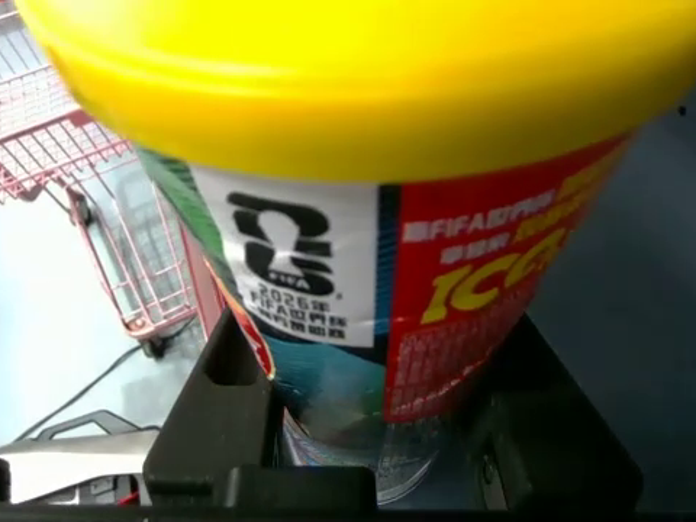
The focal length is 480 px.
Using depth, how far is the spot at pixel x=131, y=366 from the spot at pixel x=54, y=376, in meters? 0.18 meters
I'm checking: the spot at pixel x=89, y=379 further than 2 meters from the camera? no
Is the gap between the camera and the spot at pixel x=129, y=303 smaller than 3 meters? yes
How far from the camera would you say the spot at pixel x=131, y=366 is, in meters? 1.25 meters
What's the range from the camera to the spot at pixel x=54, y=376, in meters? 1.18 meters
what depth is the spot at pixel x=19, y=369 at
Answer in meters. 1.21 meters
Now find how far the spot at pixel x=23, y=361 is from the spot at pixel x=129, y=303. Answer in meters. 0.30 meters
